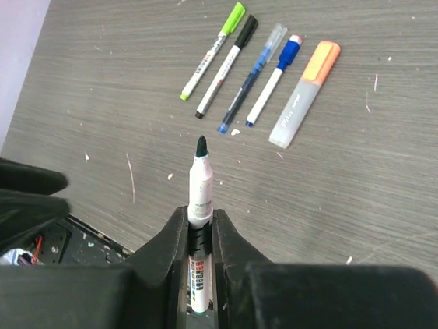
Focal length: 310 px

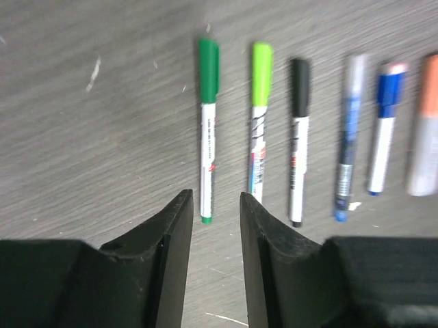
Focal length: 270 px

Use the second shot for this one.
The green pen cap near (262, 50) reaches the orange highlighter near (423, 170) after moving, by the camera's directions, 14.5 cm right, 8.0 cm down and 4.8 cm forward.
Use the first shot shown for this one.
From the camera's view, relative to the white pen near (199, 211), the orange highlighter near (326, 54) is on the right.
